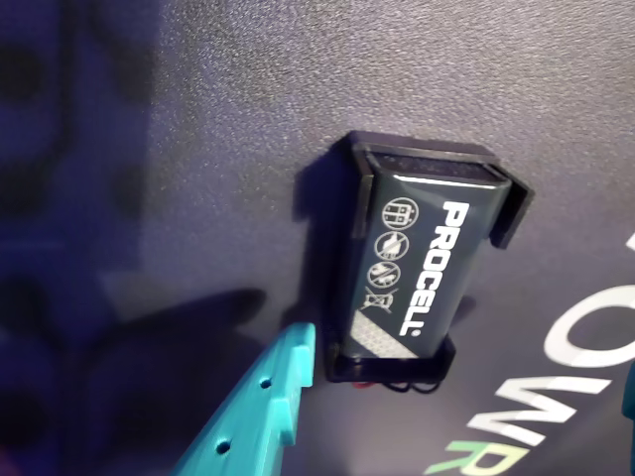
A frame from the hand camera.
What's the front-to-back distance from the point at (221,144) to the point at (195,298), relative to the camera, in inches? Around 1.1 in.
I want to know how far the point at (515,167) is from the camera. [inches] Around 4.2 in.
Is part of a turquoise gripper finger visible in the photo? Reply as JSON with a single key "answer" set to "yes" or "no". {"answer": "yes"}
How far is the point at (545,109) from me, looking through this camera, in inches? Around 3.8 in.
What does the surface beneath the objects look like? Dark, finely textured, with printed lettering
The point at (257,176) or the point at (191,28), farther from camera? The point at (257,176).
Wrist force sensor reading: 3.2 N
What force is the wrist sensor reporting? 3.2 N
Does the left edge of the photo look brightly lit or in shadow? In shadow
